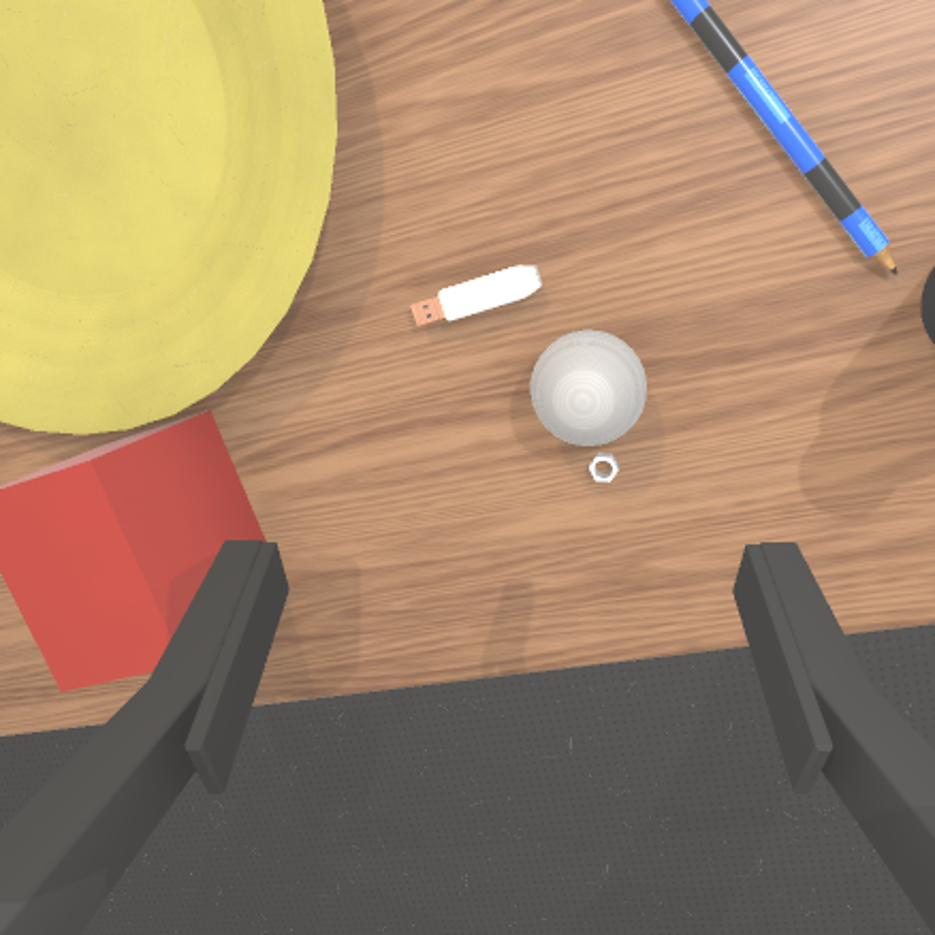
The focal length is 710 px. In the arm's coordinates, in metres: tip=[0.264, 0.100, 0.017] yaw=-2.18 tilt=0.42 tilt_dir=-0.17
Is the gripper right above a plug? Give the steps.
Plug: at (479, 295)
Going straight down, the gripper lands at: (579, 404)
Gap right in the image ≈ -0.040 m
Gap up in the image ≈ 0.029 m
Image right, in the arm's axes = (cos(yaw), sin(yaw)) = (cos(-2.18), sin(-2.18)) = (-0.572, -0.820)
Image up, in the arm's axes = (-sin(yaw), cos(yaw)) = (0.820, -0.572)
Move = gap right × image right + gap up × image up = -0.040 × (-0.572, -0.820) + 0.029 × (0.820, -0.572) = (0.047, 0.016) m
New position = tip + move = (0.264, 0.100) + (0.047, 0.016) = (0.311, 0.116) m
Length of the move = √(0.047² + 0.016²) = 0.050 m
Lined up (within 0.02 m)? 0.050 ≥ 0.02, so no
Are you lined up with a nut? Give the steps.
Nut: at (603, 457)
Going straight down, the gripper lands at: (579, 404)
Gap right in the image ≈ 0.006 m
Gap up in the image ≈ -0.030 m
Image right, in the arm's axes = (cos(yaw), sin(yaw)) = (cos(-2.18), sin(-2.18)) = (-0.572, -0.820)
Image up, in the arm's axes = (-sin(yaw), cos(yaw)) = (0.820, -0.572)
Move = gap right × image right + gap up × image up = 0.006 × (-0.572, -0.820) + (-0.030) × (0.820, -0.572) = (-0.028, 0.012) m
New position = tip + move = (0.264, 0.100) + (-0.028, 0.012) = (0.236, 0.112) m
Length of the move = √((-0.028)² + 0.012²) = 0.030 m
Lined up (within 0.02 m)? 0.030 ≥ 0.02, so no
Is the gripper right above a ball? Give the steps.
Ball: at (588, 387)
Going straight down, the gripper lands at: (579, 404)
Gap right in the image ≈ 0.002 m
Gap up in the image ≈ 0.005 m
Image right, in the arm's axes = (cos(yaw), sin(yaw)) = (cos(-2.18), sin(-2.18)) = (-0.572, -0.820)
Image up, in the arm's axes = (-sin(yaw), cos(yaw)) = (0.820, -0.572)
Move = gap right × image right + gap up × image up = 0.002 × (-0.572, -0.820) + 0.005 × (0.820, -0.572) = (0.003, -0.004) m
New position = tip + move = (0.264, 0.100) + (0.003, -0.004) = (0.267, 0.096) m
Length of the move = √(0.003² + (-0.004)²) = 0.005 m
Lined up (within 0.02 m)? 0.005 < 0.02, so yes
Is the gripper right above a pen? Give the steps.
Pen: at (769, 105)
Going straight down, the gripper lands at: (579, 404)
Gap right in the image ≈ 0.054 m
Gap up in the image ≈ 0.092 m
Image right, in the arm's axes = (cos(yaw), sin(yaw)) = (cos(-2.18), sin(-2.18)) = (-0.572, -0.820)
Image up, in the arm's axes = (-sin(yaw), cos(yaw)) = (0.820, -0.572)
Move = gap right × image right + gap up × image up = 0.054 × (-0.572, -0.820) + 0.092 × (0.820, -0.572) = (0.045, -0.097) m
New position = tip + move = (0.264, 0.100) + (0.045, -0.097) = (0.309, 0.003) m
Length of the move = √(0.045² + (-0.097)²) = 0.107 m
Lined up (within 0.02 m)? 0.107 ≥ 0.02, so no
